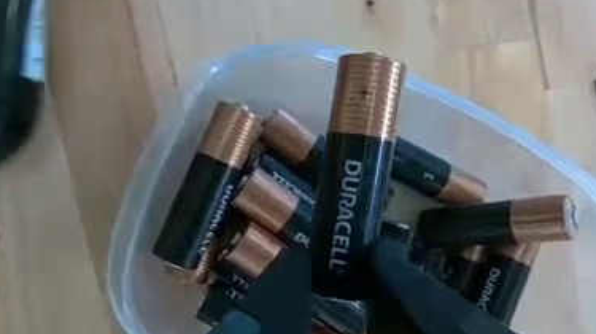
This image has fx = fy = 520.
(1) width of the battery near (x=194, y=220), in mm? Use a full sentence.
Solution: The physical width of the battery near (x=194, y=220) comes out to 15 mm.
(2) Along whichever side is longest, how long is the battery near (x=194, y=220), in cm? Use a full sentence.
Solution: Tip to tip, the battery near (x=194, y=220) measures about 4.8 cm.
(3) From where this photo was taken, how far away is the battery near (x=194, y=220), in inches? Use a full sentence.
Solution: In this image, the depth of the battery near (x=194, y=220) is roughly 5.7 in.
